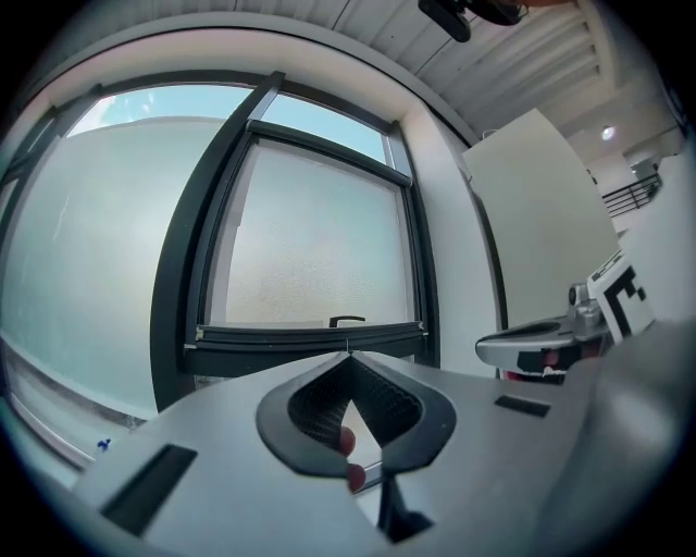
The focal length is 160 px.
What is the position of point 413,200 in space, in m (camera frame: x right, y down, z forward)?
(0.350, -0.408, 0.809)

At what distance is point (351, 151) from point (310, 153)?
0.624 feet

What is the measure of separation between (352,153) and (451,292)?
29.92 inches

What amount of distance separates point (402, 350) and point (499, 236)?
56.2cm

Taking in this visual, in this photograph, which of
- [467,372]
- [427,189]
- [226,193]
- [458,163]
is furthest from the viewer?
[427,189]

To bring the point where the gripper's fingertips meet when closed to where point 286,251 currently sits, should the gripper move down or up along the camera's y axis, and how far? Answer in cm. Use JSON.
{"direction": "up", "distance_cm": 13.7}

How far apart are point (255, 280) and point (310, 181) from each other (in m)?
0.474

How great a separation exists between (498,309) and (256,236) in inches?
34.57

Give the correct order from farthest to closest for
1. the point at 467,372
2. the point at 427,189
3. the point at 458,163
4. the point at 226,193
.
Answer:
the point at 427,189 > the point at 458,163 > the point at 467,372 > the point at 226,193

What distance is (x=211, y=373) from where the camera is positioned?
316 mm

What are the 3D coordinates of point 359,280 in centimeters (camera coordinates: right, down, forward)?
(4.2, 1.7, 65.8)

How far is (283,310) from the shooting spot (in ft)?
1.646

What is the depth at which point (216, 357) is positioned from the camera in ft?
1.088

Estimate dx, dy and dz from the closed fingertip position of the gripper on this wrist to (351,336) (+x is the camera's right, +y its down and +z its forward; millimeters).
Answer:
(1, 146, 410)

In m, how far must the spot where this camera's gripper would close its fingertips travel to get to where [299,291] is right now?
0.464

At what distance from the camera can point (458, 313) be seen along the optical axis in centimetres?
59.2

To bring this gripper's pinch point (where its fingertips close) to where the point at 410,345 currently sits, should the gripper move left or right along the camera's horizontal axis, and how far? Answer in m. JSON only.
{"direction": "right", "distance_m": 0.244}

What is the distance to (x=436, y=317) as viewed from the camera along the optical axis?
2.178 ft

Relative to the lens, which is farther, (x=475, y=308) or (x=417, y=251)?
(x=417, y=251)

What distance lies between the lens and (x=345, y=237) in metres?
0.666

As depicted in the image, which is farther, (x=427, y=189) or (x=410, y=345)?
(x=427, y=189)

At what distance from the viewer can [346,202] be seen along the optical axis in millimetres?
709

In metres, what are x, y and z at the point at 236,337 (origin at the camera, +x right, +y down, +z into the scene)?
(-0.296, 0.163, 0.369)

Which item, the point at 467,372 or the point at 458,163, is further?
the point at 458,163

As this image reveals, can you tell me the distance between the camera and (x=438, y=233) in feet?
2.350

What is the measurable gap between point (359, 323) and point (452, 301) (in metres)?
0.409

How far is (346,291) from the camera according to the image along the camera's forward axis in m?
0.621
